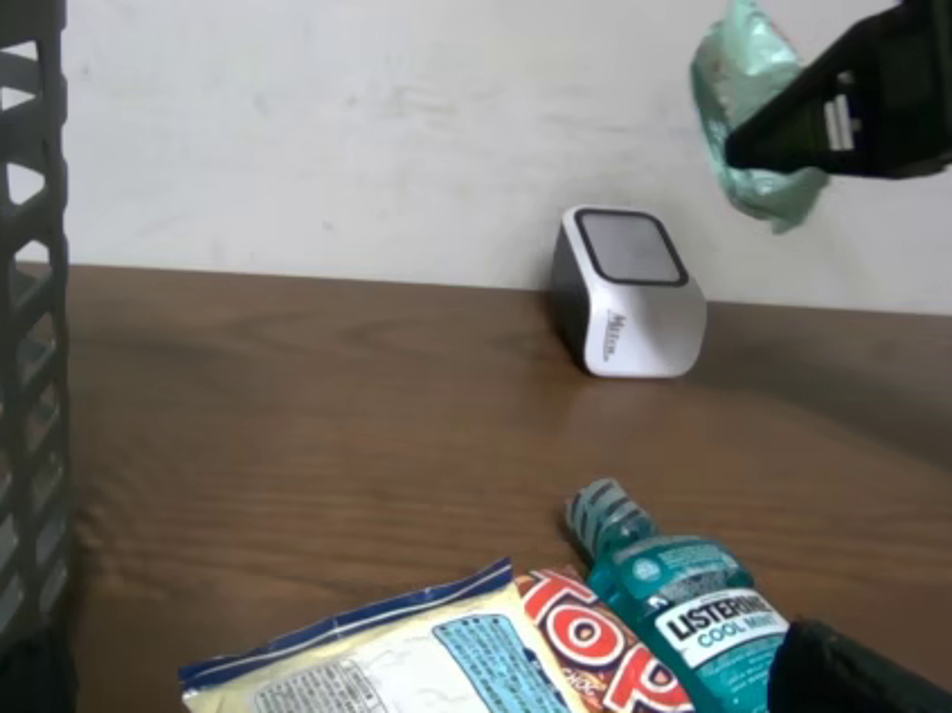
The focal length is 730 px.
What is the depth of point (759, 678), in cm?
26.2
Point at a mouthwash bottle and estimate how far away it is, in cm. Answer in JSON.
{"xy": [705, 651], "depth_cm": 27.1}
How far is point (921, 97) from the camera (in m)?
0.279
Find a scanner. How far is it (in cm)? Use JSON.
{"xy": [626, 291], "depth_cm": 48.3}
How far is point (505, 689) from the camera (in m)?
0.238
